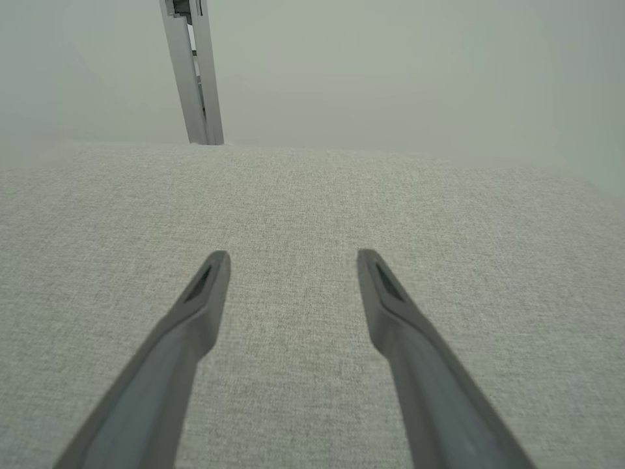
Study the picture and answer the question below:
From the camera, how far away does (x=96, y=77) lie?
0.576m

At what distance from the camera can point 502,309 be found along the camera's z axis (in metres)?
0.193

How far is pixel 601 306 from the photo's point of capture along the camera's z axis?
20.2 cm

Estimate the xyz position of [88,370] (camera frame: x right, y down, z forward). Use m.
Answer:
(-0.106, 0.065, 0.142)

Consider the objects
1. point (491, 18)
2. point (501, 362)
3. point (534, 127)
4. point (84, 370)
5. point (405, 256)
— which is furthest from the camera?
point (534, 127)

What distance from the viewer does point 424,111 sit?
0.611m

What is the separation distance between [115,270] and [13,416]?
0.087m

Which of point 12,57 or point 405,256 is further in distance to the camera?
point 12,57

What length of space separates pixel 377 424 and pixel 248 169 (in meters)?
0.235

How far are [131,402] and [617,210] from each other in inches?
15.39

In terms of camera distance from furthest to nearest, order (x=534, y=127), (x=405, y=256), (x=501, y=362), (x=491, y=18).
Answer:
(x=534, y=127)
(x=491, y=18)
(x=405, y=256)
(x=501, y=362)

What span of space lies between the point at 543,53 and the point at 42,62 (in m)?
0.904

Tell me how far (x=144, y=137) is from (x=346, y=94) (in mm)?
426

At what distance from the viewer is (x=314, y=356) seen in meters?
0.159

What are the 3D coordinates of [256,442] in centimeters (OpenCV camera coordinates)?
(-2.3, 8.5, 12.9)

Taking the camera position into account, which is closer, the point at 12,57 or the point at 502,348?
the point at 502,348

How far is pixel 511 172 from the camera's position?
0.340 metres

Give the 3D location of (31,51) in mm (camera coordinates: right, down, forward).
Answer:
(-537, -353, 544)

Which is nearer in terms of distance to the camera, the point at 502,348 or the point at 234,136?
the point at 502,348

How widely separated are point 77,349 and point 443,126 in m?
0.656

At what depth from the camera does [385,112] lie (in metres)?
0.613

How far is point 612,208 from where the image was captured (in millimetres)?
302

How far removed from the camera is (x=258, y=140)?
2.141 feet
